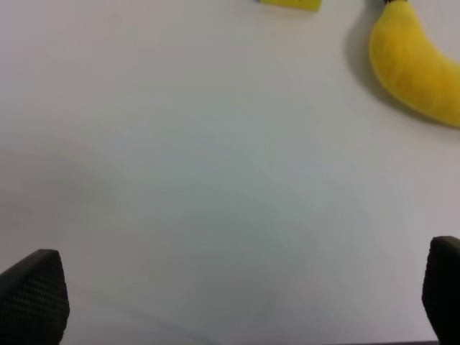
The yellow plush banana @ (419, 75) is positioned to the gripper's right.
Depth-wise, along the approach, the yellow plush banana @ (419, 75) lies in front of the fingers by 0.246 m.
